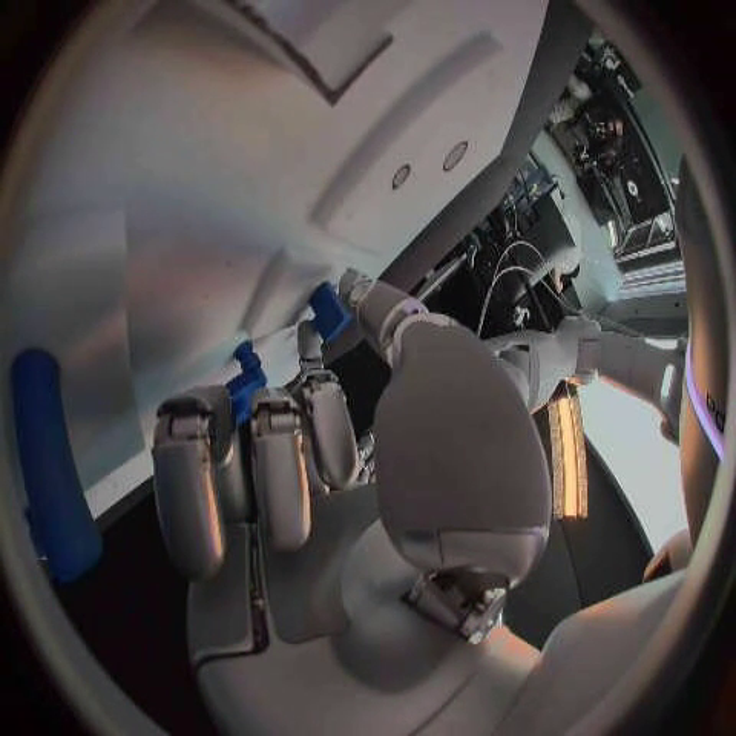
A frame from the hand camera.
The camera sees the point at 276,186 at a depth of 6 cm.
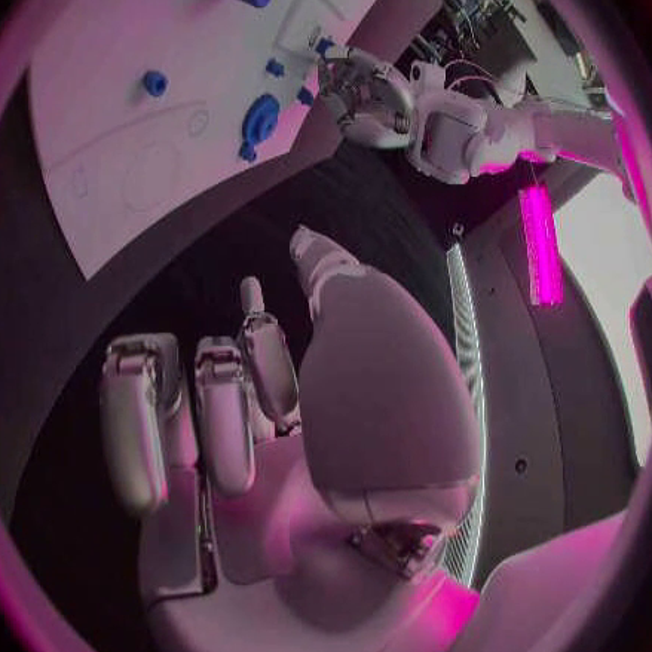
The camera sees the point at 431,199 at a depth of 211 cm.
